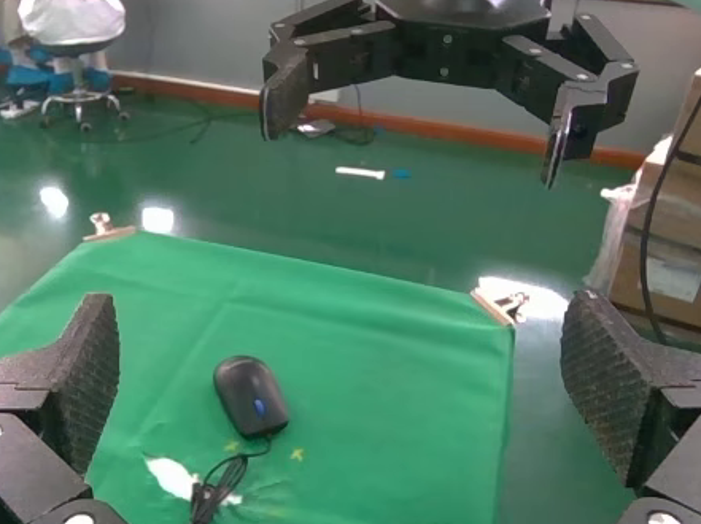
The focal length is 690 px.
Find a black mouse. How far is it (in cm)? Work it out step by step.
Pixel: (243, 378)
Edge pixels: (235, 355), (266, 435)
Size in the image = sqrt((266 - 235)**2 + (435 - 355)**2) = 86 px
Physical size ~ 8.5 cm
Depth = focal length * physical size / size in the image = 690 * 8.5 / 86 = 68.2 cm
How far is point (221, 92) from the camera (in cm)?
364.5
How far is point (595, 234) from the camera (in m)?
2.691
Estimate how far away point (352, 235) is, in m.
2.601
